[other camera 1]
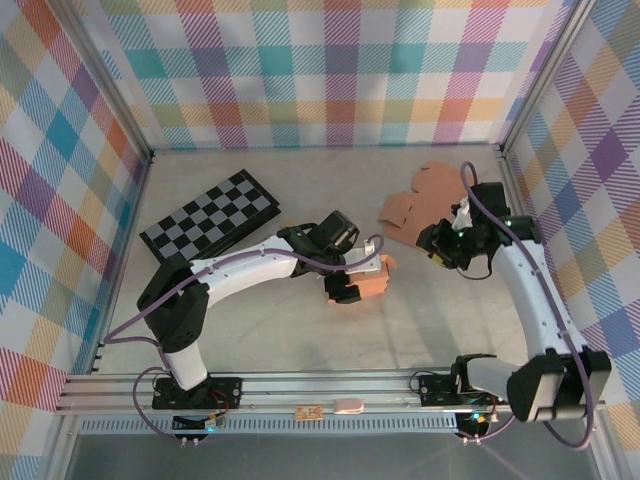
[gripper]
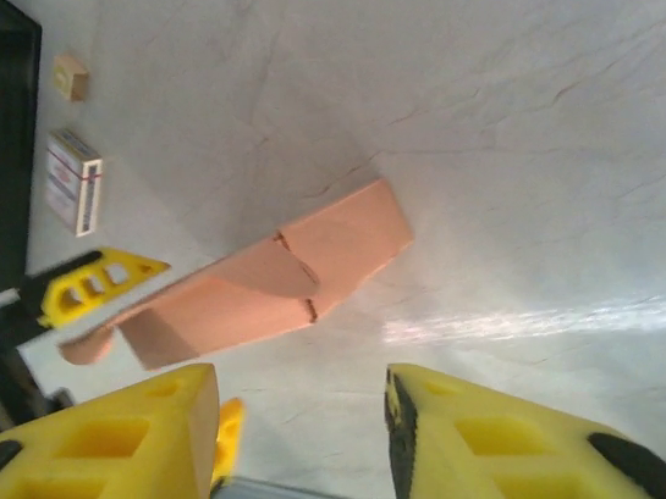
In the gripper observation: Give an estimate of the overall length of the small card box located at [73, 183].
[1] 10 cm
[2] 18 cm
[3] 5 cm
[1] 10 cm
